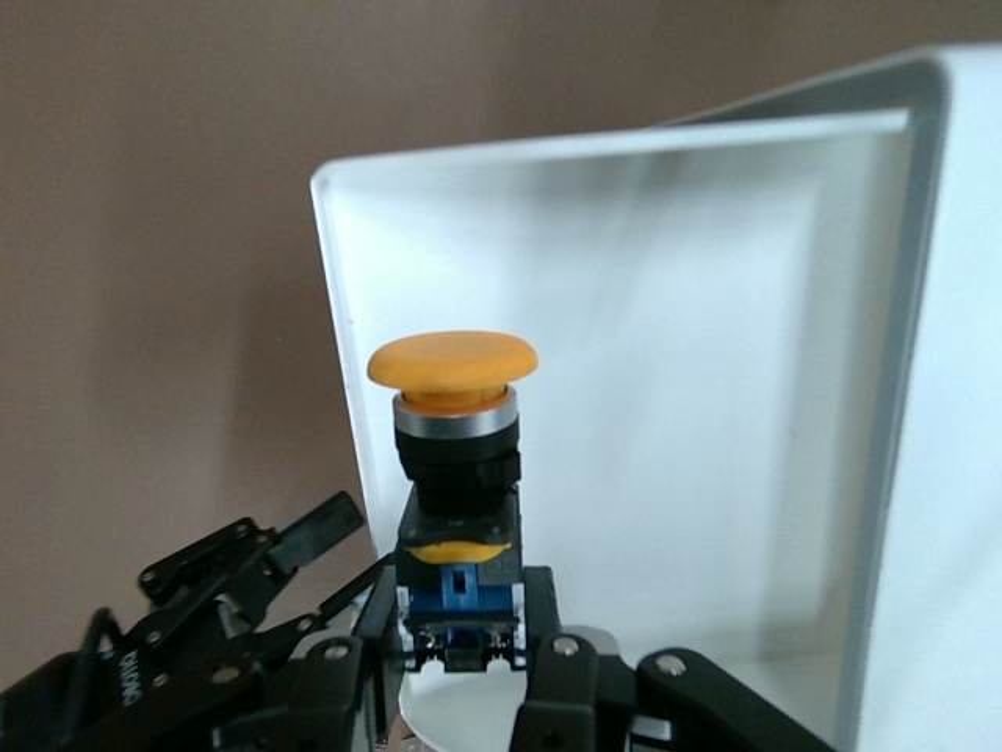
What would the yellow button at (x=446, y=372) measure tip to tip? A rough figure will do. 37 mm.
What's the camera depth reading for the yellow button at (x=446, y=372)? A rough figure will do. 130 mm.
